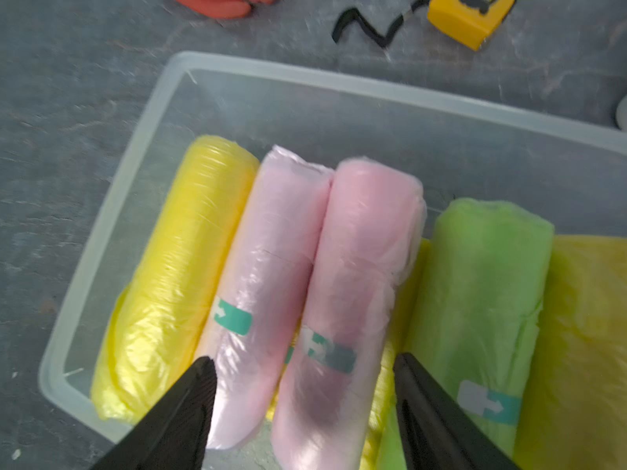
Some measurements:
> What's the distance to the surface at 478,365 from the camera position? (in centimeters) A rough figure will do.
It's about 11 cm away.
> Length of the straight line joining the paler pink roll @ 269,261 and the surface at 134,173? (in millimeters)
It comes to 96 mm.
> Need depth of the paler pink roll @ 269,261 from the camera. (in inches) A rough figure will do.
5 in.
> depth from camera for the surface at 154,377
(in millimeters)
126 mm, roughly.
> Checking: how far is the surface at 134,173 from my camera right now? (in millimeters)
About 149 mm from the camera.
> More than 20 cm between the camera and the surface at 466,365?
No.
